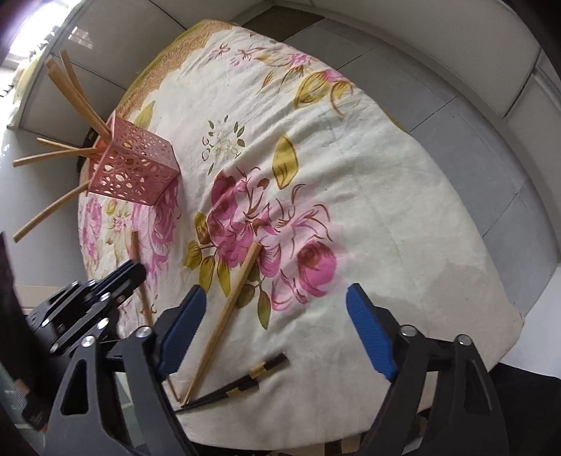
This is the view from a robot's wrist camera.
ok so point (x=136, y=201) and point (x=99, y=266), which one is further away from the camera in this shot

Point (x=99, y=266).

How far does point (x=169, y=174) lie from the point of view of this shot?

233 mm.

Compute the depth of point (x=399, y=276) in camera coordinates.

129 mm.

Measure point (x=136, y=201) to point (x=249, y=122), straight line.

169 mm.

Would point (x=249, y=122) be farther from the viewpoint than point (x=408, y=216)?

Yes.

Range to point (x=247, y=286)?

180 mm.

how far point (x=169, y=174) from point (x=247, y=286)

164 mm.

